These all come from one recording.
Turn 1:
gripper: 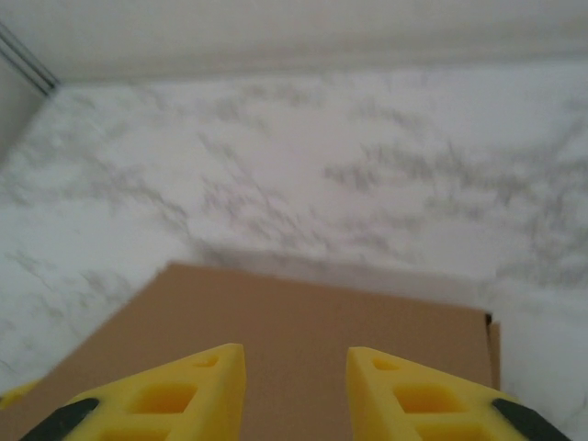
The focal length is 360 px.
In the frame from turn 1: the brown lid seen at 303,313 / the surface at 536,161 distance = 26.9 cm.
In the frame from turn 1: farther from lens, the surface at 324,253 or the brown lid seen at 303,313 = The surface at 324,253.
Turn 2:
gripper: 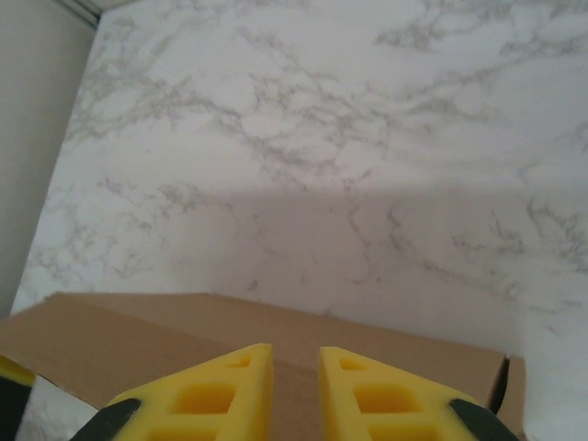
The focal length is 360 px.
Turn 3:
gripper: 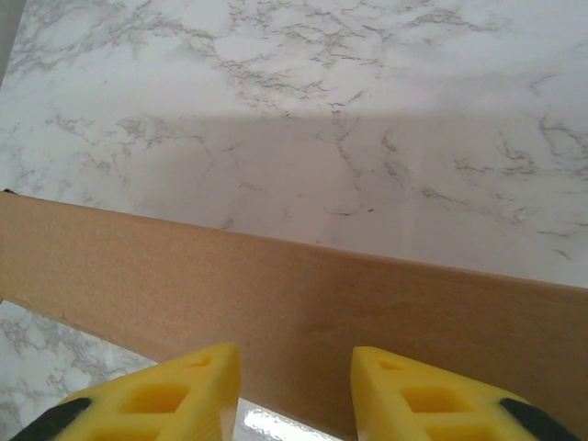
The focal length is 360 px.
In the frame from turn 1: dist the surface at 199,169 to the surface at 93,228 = 15.8 cm.
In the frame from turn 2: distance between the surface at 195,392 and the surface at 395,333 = 24.0 cm.
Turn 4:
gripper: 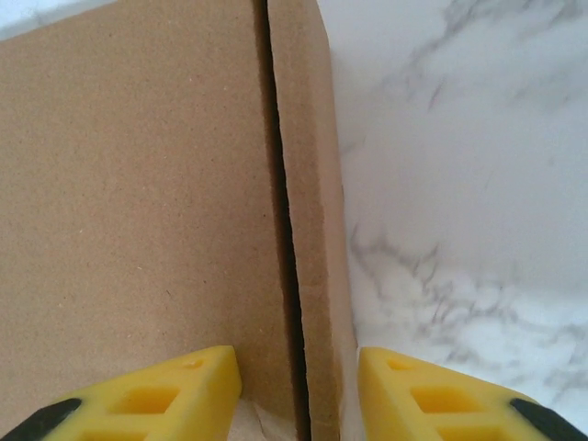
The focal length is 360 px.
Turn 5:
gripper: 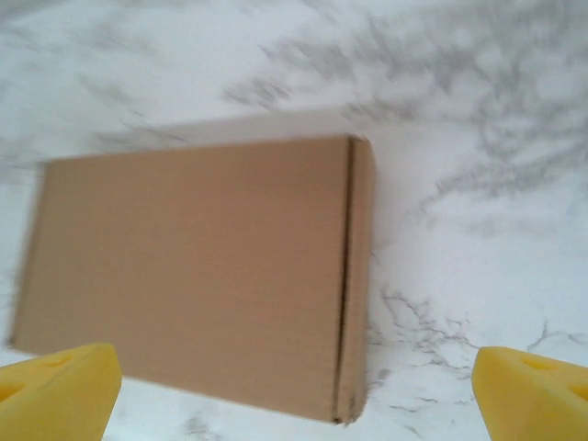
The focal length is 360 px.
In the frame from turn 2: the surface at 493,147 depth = 28.1 cm.
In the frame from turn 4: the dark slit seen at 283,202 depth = 9.1 cm.
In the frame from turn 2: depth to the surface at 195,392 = 7.0 cm.
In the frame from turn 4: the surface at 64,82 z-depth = 10.7 cm.
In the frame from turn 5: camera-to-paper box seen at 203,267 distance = 23.5 cm.
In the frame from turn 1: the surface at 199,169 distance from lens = 46.3 cm.
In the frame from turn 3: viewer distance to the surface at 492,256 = 23.1 cm.
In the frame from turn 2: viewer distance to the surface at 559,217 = 25.0 cm.
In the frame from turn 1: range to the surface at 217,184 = 44.3 cm.
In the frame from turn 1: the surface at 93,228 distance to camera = 46.4 cm.
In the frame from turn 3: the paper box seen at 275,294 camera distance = 11.8 cm.
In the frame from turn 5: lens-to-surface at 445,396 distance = 21.8 cm.
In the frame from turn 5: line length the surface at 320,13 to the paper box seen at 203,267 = 22.6 cm.
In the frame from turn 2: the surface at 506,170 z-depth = 27.3 cm.
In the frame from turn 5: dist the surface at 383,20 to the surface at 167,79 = 20.5 cm.
